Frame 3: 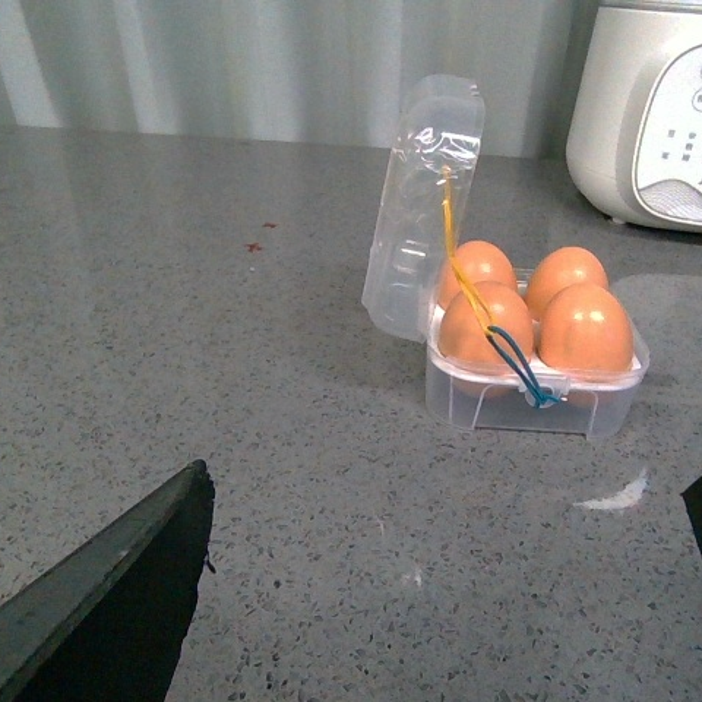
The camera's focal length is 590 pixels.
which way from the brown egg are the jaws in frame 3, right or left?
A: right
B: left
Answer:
B
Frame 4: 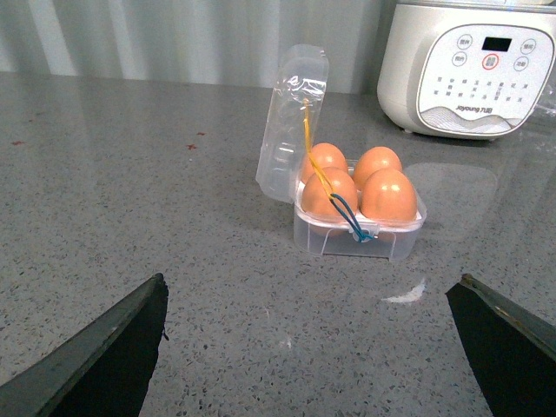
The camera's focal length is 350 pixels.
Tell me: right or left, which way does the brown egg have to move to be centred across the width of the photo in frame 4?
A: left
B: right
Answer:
A
